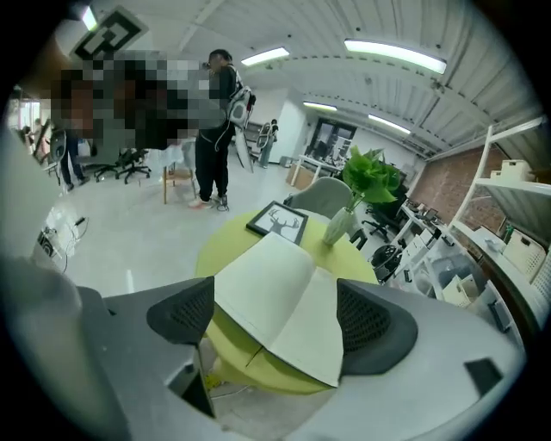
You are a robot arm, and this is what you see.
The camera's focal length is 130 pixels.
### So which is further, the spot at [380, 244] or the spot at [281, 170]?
the spot at [281, 170]

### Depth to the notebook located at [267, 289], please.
0.21 m

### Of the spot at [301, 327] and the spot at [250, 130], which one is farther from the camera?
the spot at [250, 130]

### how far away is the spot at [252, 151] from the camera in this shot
4.24 m

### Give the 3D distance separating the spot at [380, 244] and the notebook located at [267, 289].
2.68 m

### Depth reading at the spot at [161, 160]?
0.98 m

